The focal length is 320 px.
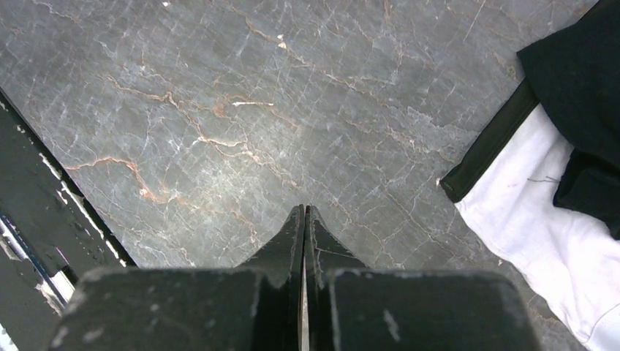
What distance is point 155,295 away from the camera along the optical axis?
0.033 meters

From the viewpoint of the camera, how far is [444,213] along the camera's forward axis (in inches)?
9.20

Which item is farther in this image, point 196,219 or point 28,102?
point 28,102

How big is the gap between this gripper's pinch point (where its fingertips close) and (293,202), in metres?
0.097

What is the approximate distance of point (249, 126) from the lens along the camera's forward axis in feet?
0.833

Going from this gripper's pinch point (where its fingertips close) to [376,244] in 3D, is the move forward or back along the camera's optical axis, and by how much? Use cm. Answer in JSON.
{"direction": "forward", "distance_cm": 8.8}

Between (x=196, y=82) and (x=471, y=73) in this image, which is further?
(x=196, y=82)

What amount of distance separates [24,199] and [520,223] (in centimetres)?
39.9

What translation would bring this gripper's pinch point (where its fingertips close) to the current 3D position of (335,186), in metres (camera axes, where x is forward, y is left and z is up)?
(0.094, -0.023, 0.009)

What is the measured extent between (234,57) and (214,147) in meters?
0.076

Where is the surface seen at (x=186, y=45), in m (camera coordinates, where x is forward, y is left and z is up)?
(0.264, 0.103, 0.110)

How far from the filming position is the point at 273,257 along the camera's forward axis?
0.086 m

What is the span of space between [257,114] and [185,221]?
0.342 ft

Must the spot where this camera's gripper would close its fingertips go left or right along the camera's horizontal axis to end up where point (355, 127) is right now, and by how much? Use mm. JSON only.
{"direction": "right", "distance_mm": 38}

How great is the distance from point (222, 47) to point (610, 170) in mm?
278

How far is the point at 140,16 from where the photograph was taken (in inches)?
10.65

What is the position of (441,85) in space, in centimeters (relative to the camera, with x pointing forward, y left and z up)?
(24.0, -10.1, 7.0)

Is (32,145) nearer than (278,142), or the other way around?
(278,142)

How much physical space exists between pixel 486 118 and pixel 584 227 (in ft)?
0.325

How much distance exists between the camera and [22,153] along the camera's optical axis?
0.898 feet

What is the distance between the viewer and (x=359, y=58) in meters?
0.248

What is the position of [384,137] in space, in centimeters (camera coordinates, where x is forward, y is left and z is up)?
(24.2, -5.8, 3.0)

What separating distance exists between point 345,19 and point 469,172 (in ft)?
0.495

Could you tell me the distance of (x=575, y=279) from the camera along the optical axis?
0.711 ft

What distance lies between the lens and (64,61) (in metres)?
0.276
